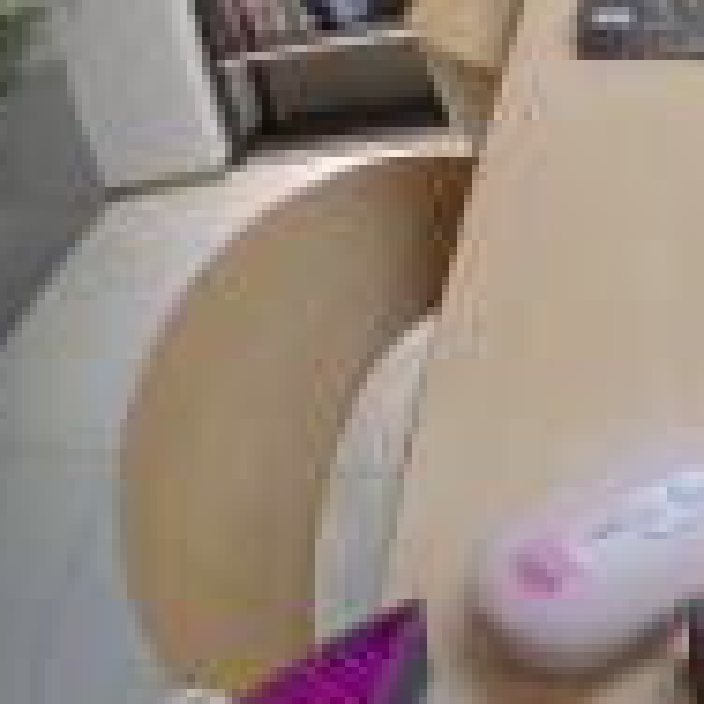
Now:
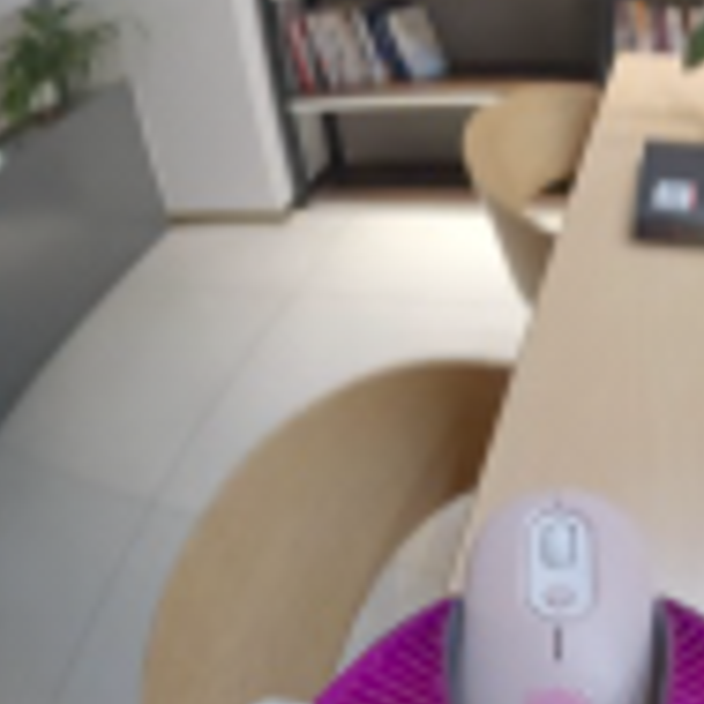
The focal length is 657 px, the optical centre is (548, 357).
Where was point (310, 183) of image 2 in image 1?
[244, 140]
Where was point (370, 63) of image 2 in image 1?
[296, 13]
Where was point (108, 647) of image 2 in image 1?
[87, 607]
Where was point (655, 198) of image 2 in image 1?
[595, 19]
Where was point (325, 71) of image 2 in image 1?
[252, 25]
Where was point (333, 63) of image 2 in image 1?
[259, 17]
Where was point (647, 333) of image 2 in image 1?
[604, 106]
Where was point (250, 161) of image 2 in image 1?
[184, 122]
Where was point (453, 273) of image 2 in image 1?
hidden
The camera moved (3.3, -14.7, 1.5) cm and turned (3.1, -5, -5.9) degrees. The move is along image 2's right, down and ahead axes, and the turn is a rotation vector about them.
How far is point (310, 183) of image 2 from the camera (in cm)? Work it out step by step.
Same point in image 1: (244, 140)
Lens distortion: too large to triangulate
Estimated depth ≈ 242.8 cm
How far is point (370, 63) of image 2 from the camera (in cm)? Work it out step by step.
Same point in image 1: (296, 13)
Lens distortion: too large to triangulate
Estimated depth ≈ 205.2 cm
